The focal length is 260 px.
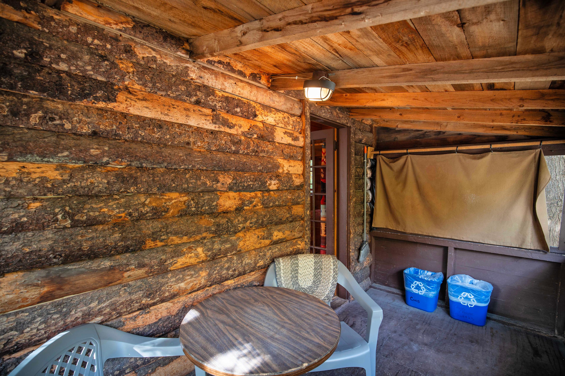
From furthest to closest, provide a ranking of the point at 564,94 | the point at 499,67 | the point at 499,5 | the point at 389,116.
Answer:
the point at 389,116 → the point at 564,94 → the point at 499,67 → the point at 499,5

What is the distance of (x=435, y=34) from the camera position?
4.75 ft

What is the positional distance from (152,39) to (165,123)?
19.4 inches

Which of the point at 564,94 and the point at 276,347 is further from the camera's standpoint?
the point at 564,94

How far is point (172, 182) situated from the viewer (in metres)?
1.63

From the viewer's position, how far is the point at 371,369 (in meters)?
1.83

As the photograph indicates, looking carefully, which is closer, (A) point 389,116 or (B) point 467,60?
(B) point 467,60

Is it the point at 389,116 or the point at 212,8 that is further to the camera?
the point at 389,116

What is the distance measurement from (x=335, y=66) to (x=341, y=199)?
1908mm

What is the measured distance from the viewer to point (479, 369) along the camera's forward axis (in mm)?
2301

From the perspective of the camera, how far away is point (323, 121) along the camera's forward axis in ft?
10.3

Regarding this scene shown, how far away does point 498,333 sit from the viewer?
9.33ft

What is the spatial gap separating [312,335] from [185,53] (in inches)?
73.7

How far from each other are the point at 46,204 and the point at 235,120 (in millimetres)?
1252

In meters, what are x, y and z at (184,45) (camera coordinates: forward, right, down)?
(1.68, -0.63, -0.92)

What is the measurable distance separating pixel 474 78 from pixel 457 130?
1765mm

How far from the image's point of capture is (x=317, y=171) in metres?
3.99

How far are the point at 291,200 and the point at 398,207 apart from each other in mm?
2024

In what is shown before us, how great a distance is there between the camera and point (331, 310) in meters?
1.68

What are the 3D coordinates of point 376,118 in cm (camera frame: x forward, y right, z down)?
(331, 120, -89)

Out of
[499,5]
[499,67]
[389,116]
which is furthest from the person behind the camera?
[389,116]

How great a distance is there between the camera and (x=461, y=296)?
9.95 feet

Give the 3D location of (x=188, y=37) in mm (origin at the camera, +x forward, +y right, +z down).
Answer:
(1661, -603, -966)
